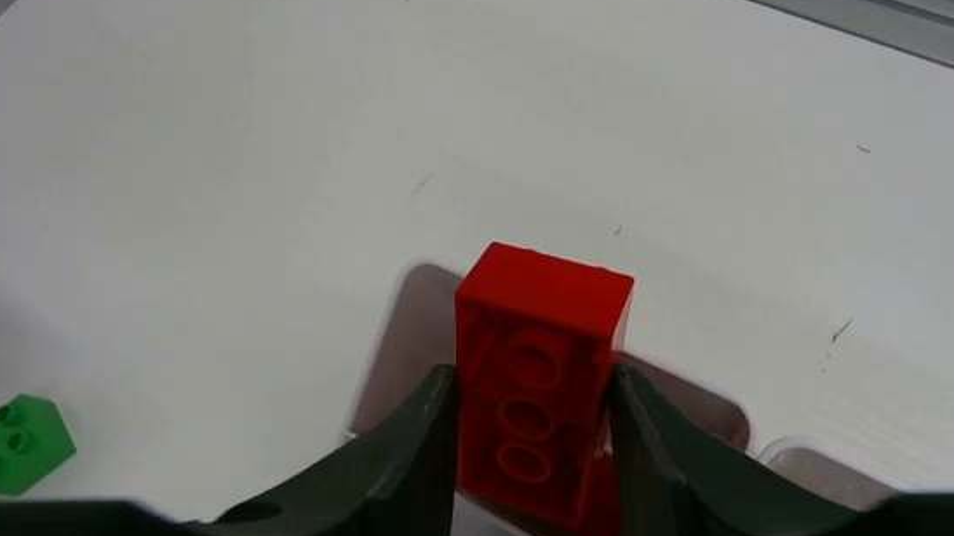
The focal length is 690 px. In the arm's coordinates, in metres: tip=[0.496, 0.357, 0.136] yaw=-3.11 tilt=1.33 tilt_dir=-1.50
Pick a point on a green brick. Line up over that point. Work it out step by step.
Green brick: at (23, 441)
Going straight down, the gripper lands at: (536, 388)
Error right in the image: about -0.246 m
Error up in the image: about 0.028 m (measured in the arm's xy plane; from this camera angle, the point appears below the landing spot)
Image right, in the arm's axes = (cos(yaw), sin(yaw)) = (cos(-3.11), sin(-3.11)) = (-1.000, -0.032)
Image up, in the arm's axes = (-sin(yaw), cos(yaw)) = (0.032, -1.000)
Move = error right * image right + error up * image up = -0.246 * (-1.000, -0.032) + 0.028 * (0.032, -1.000) = (0.247, -0.020) m
Goal = tip + move = (0.496, 0.357) + (0.247, -0.020) = (0.743, 0.337) m
Distance to move = sqrt(0.247^2 + (-0.020)^2) = 0.248 m
Lined up before the move (within 0.02 m)? 0.248 >= 0.02, so no
